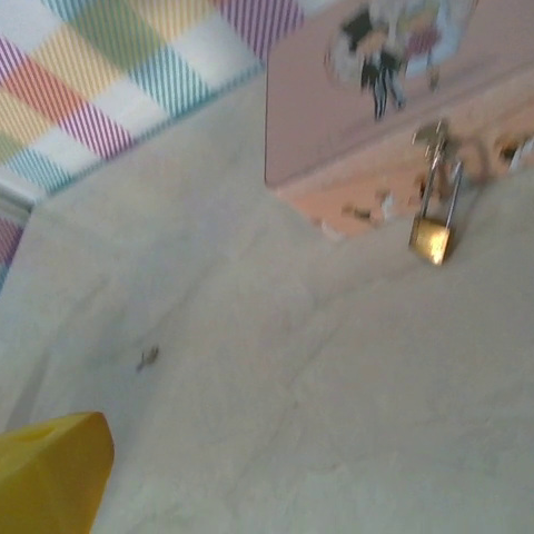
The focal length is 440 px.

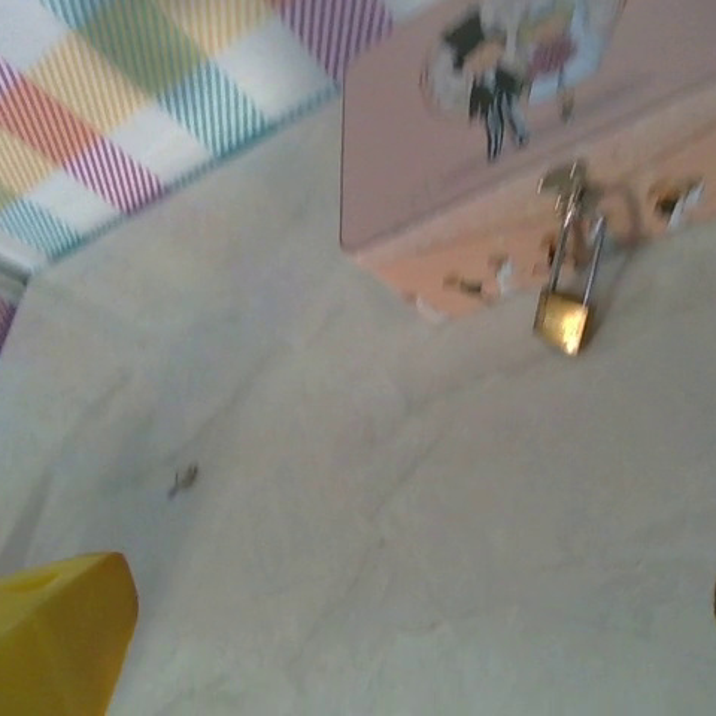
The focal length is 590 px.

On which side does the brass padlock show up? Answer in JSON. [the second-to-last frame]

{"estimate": "right"}

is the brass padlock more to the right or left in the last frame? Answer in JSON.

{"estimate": "right"}

